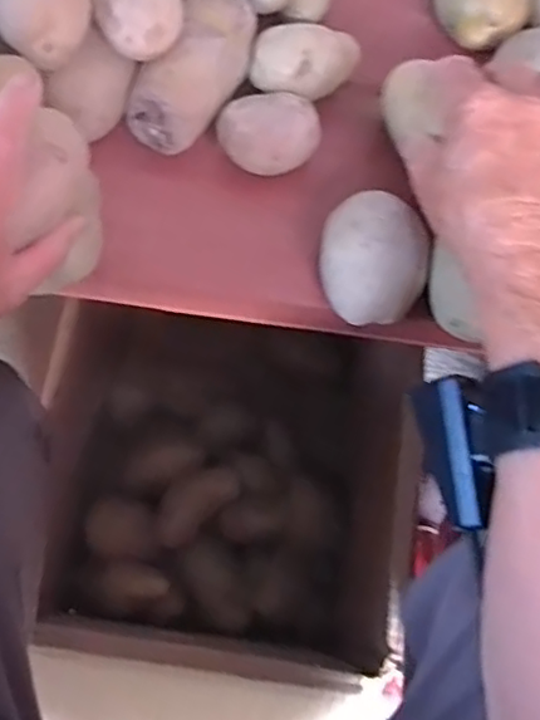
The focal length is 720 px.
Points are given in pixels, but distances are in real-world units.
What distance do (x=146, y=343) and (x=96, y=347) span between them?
0.150 m

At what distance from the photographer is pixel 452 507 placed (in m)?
0.342

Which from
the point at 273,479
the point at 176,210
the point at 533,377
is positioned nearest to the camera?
the point at 533,377

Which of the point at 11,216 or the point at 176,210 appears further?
the point at 176,210

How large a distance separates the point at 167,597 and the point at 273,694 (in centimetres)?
15.3

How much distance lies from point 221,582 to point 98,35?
1.593 ft

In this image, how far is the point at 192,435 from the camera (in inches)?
28.59

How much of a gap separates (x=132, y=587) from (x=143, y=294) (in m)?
0.318

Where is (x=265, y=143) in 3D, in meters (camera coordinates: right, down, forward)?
(-0.003, -0.127, 0.408)

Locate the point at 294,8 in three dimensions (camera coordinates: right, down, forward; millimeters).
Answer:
(16, -228, 444)

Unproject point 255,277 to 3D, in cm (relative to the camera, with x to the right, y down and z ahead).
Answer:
(-1.0, -5.2, 43.9)

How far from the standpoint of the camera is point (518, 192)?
12.64 inches

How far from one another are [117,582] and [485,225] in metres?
0.468

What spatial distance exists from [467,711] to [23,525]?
0.878ft

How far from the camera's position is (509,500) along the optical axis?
11.92 inches

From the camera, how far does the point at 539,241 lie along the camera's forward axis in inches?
12.35

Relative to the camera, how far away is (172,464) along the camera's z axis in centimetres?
68.8

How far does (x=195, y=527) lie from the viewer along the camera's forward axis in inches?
25.97

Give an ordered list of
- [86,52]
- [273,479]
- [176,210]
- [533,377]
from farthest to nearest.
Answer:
[273,479] → [176,210] → [86,52] → [533,377]

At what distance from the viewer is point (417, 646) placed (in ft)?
1.279

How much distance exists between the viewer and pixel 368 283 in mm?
385

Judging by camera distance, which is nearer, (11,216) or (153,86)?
(11,216)

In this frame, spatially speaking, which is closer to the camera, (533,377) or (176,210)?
(533,377)
